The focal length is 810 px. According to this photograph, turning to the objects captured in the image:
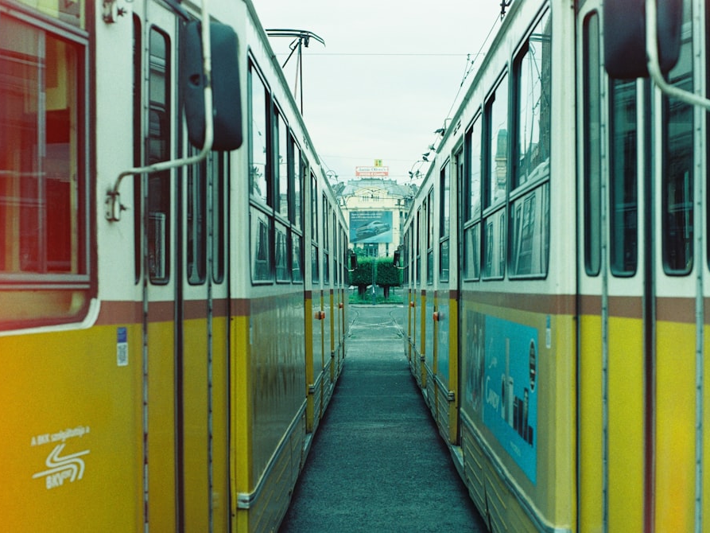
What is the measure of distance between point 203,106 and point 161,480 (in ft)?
4.70

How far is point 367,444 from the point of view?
321 inches

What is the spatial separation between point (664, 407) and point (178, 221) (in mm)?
1868

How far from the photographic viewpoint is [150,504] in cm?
278

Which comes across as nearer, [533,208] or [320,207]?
[533,208]

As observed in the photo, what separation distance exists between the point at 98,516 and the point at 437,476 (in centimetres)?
478

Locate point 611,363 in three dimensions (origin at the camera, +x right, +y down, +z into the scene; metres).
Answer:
(0.93, 0.35, 2.92)

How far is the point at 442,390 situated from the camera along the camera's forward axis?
25.2ft

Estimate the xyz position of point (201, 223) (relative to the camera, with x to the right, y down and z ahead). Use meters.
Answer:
(-0.64, -0.18, 3.40)

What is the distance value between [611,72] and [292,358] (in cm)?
408

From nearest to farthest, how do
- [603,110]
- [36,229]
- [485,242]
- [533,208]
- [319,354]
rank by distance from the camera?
[36,229], [603,110], [533,208], [485,242], [319,354]

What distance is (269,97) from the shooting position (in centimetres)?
484

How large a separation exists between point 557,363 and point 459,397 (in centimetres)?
354

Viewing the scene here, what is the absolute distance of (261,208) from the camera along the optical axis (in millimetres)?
4395

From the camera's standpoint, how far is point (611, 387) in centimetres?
292

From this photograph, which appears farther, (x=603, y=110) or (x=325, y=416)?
(x=325, y=416)

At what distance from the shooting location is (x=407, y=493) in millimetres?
6318

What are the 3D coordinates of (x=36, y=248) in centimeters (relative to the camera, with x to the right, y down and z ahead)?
(-88, -5, 226)

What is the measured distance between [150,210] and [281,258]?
2308 mm

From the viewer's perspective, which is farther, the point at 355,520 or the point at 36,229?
the point at 355,520

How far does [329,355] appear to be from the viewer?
1037 centimetres

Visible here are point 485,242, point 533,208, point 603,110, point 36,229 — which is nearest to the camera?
point 36,229

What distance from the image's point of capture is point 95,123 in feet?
8.15
